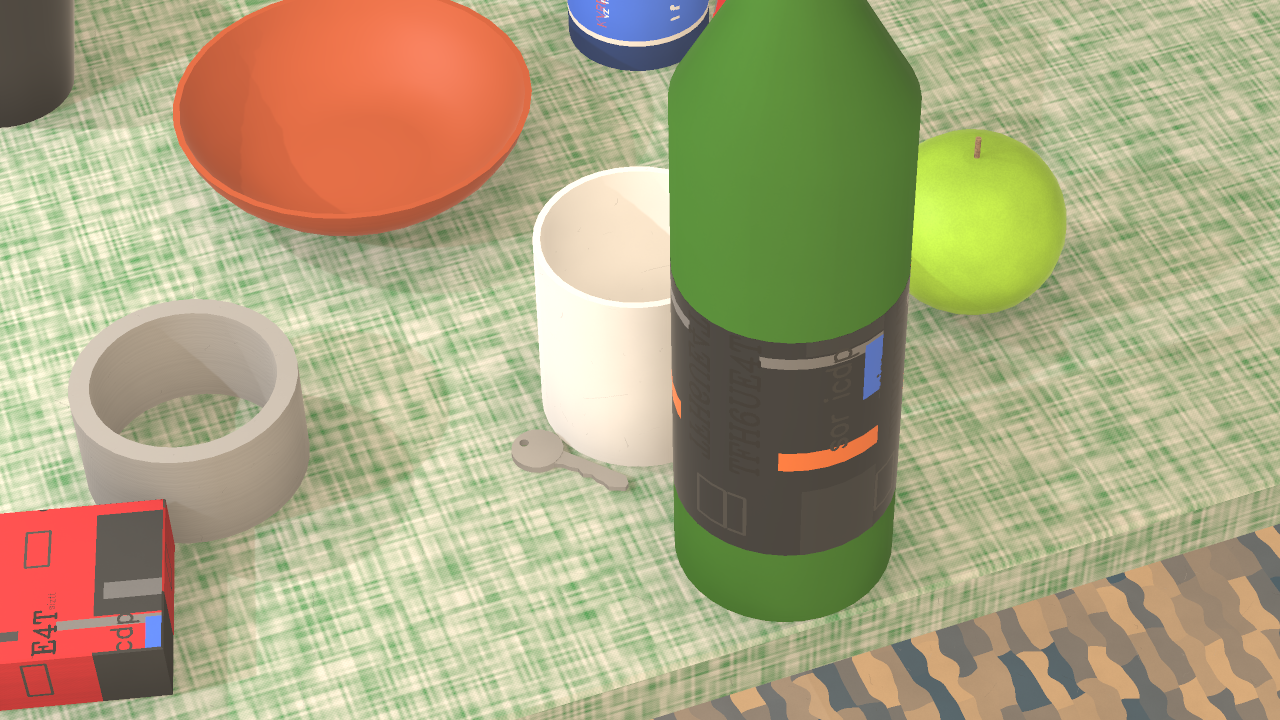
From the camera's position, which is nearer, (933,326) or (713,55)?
(713,55)

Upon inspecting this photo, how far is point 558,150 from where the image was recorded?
4.376 feet

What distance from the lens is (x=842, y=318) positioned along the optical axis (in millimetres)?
1019

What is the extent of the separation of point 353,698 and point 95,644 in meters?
0.100

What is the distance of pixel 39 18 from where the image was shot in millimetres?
1310

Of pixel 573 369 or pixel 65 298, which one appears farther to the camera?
pixel 65 298

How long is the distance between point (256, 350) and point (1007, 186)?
320mm

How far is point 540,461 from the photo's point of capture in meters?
1.192

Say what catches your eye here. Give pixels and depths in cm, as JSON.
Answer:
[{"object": "bowl", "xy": [352, 111], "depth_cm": 135.0}, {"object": "key", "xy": [553, 455], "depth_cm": 119.4}]

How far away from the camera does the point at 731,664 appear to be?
1.131 m

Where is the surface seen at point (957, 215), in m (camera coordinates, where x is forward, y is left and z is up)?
(1.201, -0.132, 0.060)

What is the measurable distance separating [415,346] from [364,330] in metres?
0.025

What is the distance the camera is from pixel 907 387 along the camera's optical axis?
1222 mm

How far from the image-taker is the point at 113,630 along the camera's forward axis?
1.098 meters

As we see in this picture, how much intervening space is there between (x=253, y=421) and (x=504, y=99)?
243mm

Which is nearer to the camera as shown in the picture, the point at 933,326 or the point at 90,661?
the point at 90,661

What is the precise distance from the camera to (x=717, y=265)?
3.311 feet

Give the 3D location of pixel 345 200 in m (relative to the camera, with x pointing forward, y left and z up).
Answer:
(1.306, 0.133, 0.072)
